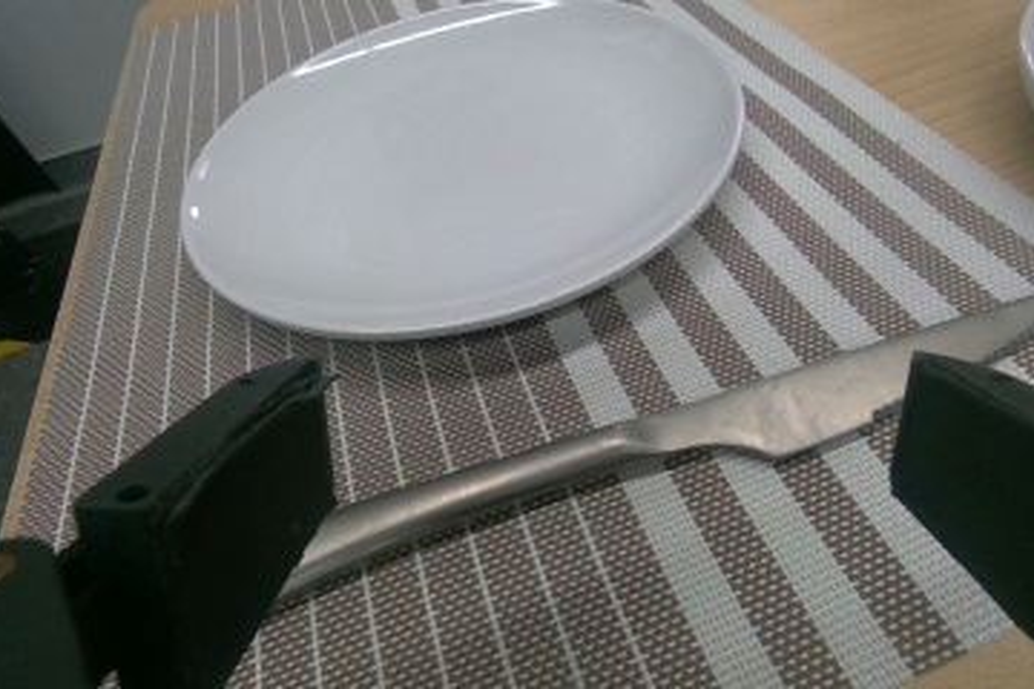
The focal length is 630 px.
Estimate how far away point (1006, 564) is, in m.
0.07
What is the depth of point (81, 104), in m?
1.33
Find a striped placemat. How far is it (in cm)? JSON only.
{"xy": [713, 569], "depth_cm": 13.2}
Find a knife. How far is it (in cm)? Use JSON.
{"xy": [779, 414], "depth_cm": 15.1}
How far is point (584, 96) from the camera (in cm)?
24.8
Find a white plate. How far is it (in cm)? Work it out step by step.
Location: (472, 165)
Endpoints: (186, 237), (743, 98)
Size in pixels = √((743 − 186)² + (237 − 98)²) = 574 px
Actual size ≈ 19.1 cm
Distance from the camera = focal length × actual size ÷ size in pixels = 630 × 19.1 ÷ 574 = 21.0 cm
